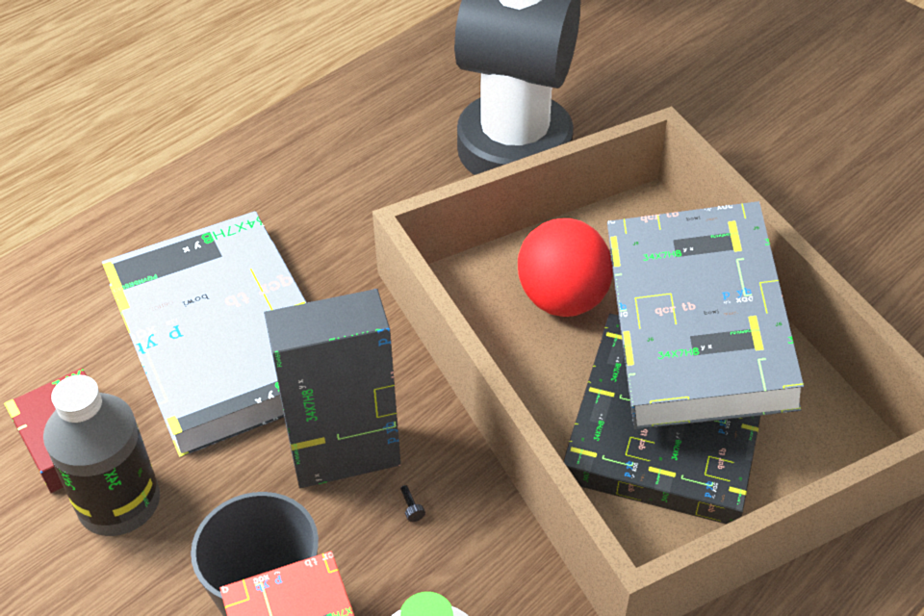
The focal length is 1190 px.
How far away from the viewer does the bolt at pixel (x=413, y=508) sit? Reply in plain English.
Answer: I'd say 87.7 cm.
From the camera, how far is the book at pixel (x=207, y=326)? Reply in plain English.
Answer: The camera is 97.7 cm from the book at pixel (x=207, y=326).
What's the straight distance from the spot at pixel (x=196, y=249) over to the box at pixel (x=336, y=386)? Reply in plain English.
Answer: Close to 27.4 cm.
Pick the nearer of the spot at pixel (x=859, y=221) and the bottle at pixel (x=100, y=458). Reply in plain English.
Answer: The bottle at pixel (x=100, y=458) is closer to the camera.
